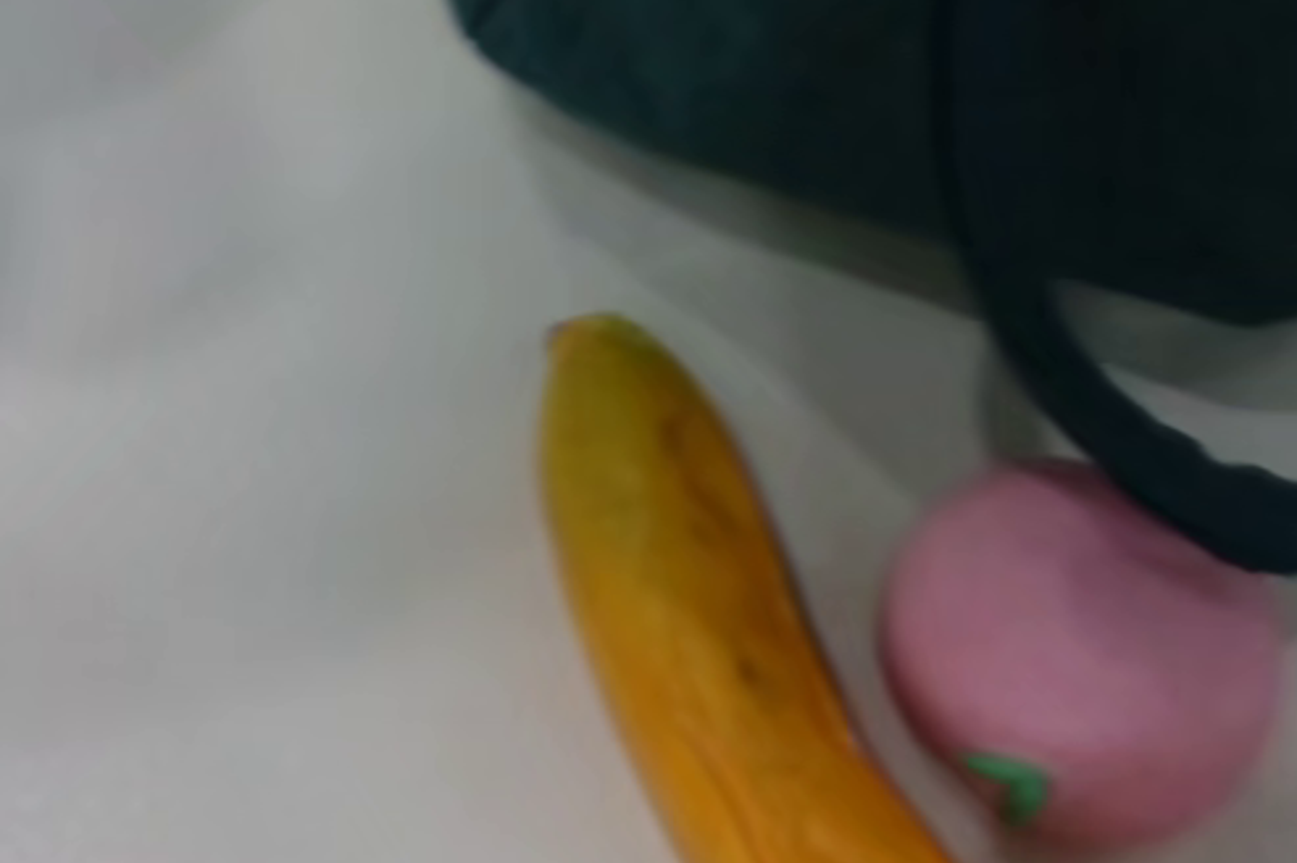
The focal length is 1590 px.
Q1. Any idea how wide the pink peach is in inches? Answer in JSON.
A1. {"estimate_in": 3.0}

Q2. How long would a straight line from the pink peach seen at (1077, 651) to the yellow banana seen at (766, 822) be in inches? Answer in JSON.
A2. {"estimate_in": 2.5}

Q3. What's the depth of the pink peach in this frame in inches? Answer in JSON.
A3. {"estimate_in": 11.2}

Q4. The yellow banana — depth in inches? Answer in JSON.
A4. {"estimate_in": 11.1}

